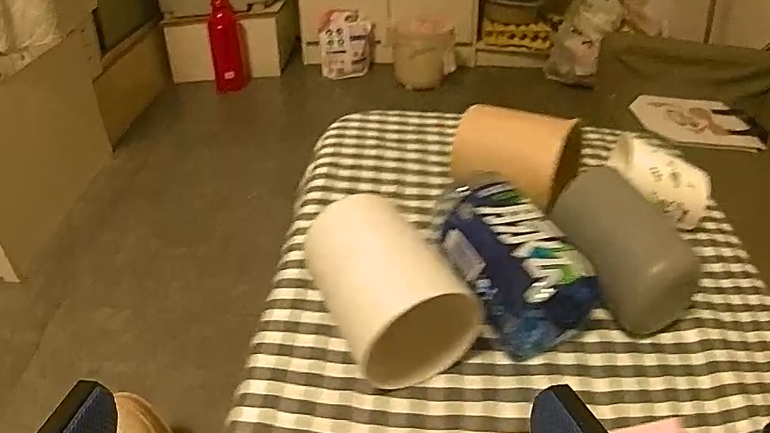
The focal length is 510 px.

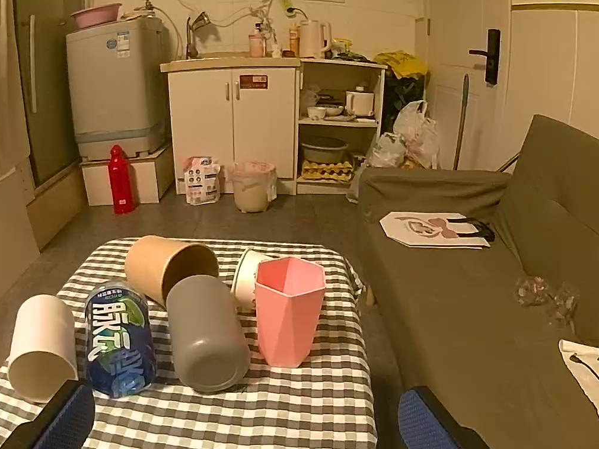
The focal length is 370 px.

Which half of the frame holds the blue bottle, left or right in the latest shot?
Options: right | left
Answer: left
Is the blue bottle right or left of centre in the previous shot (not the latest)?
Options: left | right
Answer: right
